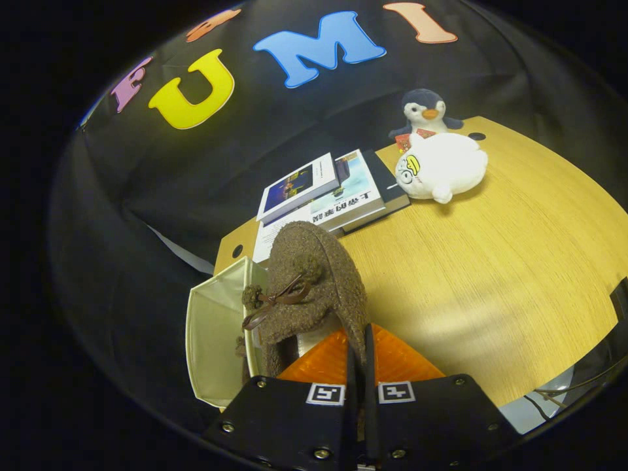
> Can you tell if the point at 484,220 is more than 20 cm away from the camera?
yep
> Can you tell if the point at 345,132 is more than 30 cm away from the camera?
yep
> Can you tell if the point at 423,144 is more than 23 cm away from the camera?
yep
